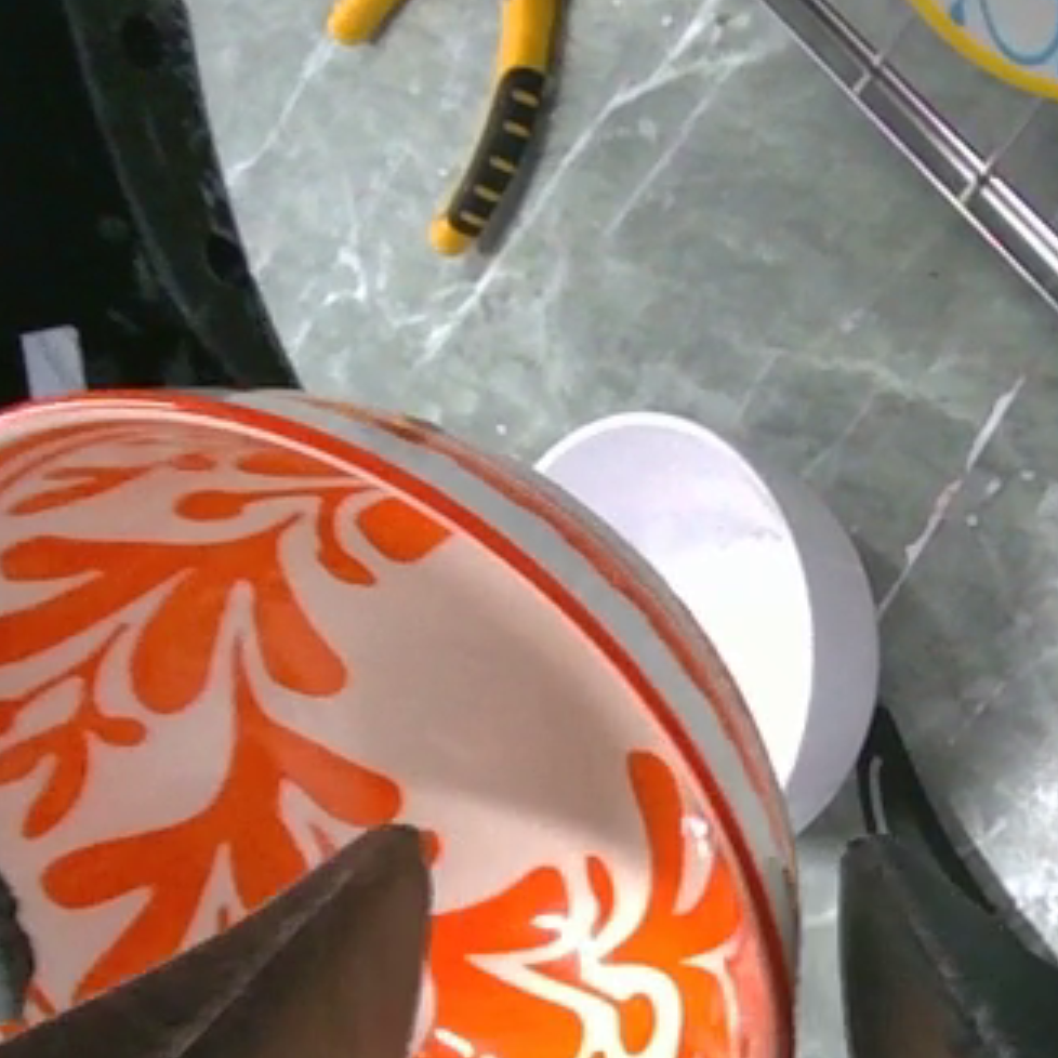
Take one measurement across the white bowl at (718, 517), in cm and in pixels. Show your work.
Real size: about 9.1 cm
Edge pixels: (627, 412), (862, 736)
Apparent size = sqrt((862 - 627)^2 + (736 - 412)^2) = 400 px
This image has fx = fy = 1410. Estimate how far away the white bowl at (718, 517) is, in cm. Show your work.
Distance from the camera = focal length * real size / apparent size = 1410 * 9.1 / 400 = 32.1 cm
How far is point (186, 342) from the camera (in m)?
0.199
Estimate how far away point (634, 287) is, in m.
0.398
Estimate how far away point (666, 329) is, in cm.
38.9
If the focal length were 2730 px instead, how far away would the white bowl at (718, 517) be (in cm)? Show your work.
Distance from the camera = focal length * real size / apparent size = 2730 * 9.1 / 400 = 62.1 cm
